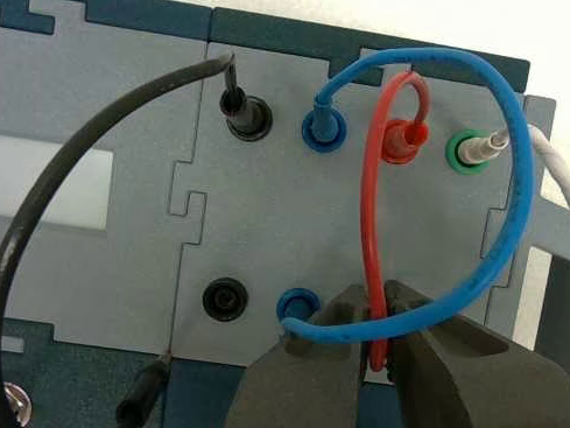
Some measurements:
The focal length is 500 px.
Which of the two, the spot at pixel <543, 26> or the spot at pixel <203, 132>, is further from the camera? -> the spot at pixel <543, 26>
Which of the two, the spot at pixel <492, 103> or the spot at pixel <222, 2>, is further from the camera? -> the spot at pixel <222, 2>
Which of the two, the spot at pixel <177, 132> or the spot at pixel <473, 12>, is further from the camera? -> the spot at pixel <473, 12>
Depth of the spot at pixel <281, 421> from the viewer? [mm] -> 71 millimeters
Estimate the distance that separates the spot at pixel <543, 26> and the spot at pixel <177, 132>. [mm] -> 184 millimeters
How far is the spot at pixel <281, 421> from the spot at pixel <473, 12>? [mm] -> 222 millimeters
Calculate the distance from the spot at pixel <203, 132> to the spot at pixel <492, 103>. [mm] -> 90 millimeters
